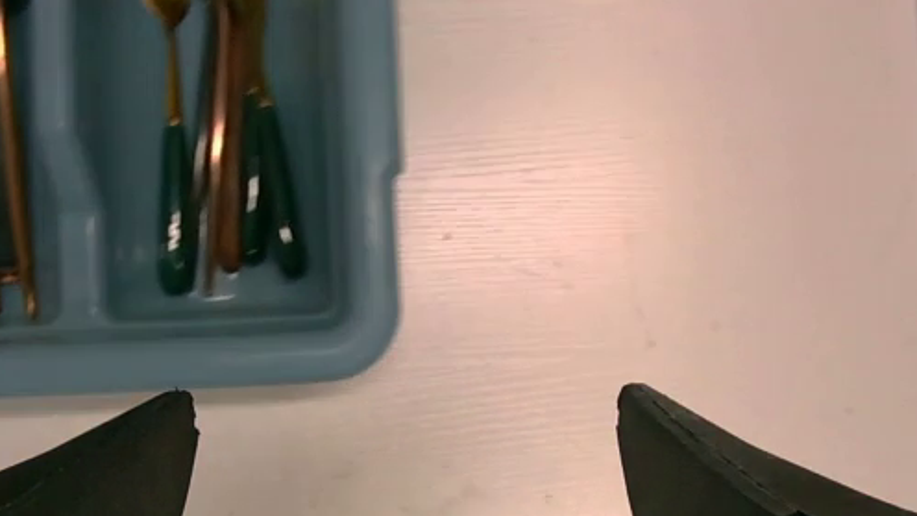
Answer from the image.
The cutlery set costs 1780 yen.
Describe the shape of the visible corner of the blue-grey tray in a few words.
Rounded corner
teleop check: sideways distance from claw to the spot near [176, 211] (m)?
Maybe 0.12 meters left.
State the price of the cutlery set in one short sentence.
The cutlery set costs 1780 yen.
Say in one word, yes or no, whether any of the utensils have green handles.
Yes
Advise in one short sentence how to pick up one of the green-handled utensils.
Grip it gently by its green handle and lift it straight up, clear of the neighbouring utensils.
